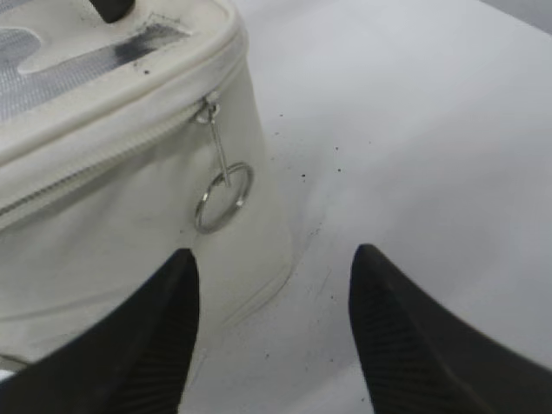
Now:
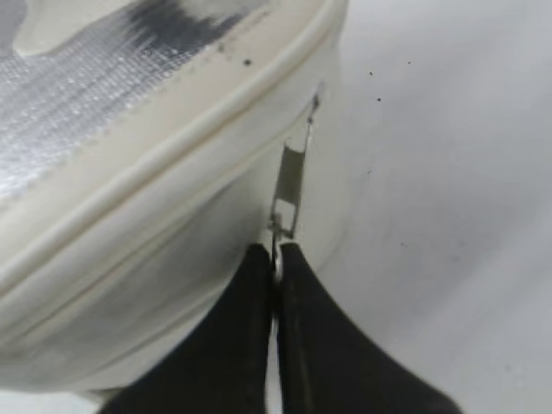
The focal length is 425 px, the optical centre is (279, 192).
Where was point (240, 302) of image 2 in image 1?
on the gripper
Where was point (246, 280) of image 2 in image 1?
on the gripper
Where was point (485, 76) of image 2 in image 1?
[424, 168]
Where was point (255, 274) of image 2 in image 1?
on the gripper
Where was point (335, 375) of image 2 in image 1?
on the gripper
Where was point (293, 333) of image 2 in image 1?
on the gripper
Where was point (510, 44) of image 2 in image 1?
[451, 144]
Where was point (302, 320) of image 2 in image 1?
on the gripper
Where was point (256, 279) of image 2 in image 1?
on the gripper
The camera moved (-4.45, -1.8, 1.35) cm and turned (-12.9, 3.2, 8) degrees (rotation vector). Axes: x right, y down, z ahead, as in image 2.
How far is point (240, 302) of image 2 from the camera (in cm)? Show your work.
In image 1: it moves with the camera, so can't triangulate
Depth ≈ 8.8 cm
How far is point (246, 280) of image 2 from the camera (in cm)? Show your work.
In image 1: it moves with the camera, so can't triangulate
Depth ≈ 9.7 cm
